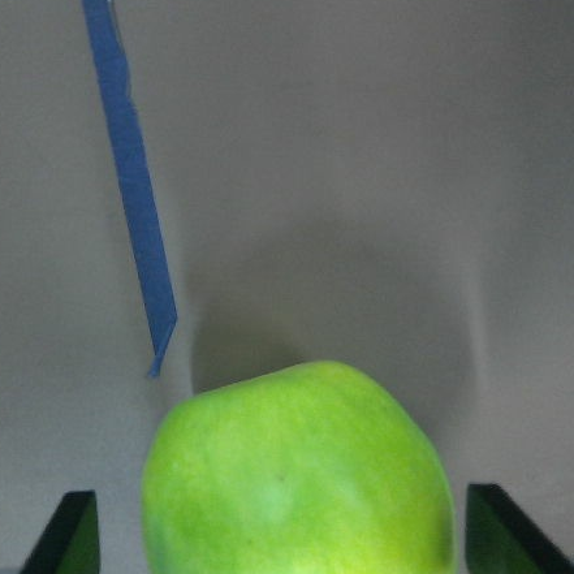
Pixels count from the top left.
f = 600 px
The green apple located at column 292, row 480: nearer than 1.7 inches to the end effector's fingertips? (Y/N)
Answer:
Y
